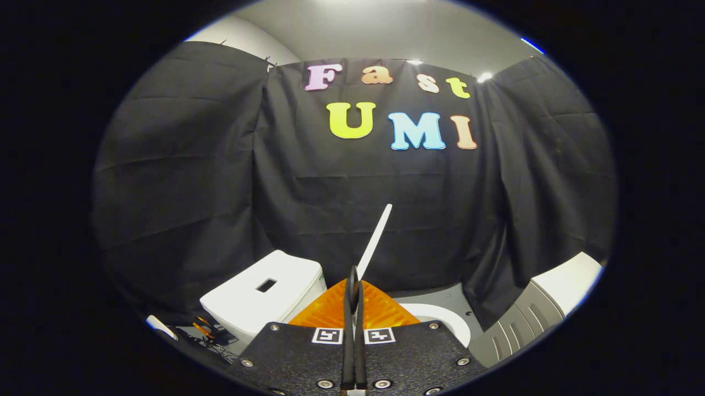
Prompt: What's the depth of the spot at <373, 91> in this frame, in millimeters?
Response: ~1067 mm.

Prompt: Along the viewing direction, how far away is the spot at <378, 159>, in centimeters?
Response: ~109.1 cm.

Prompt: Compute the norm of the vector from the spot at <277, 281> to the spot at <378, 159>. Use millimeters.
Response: ~956 mm.

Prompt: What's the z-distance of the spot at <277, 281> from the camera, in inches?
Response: ~14.4 in.

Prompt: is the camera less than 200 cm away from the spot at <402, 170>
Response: Yep.

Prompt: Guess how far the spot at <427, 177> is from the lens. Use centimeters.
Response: ~106.5 cm.

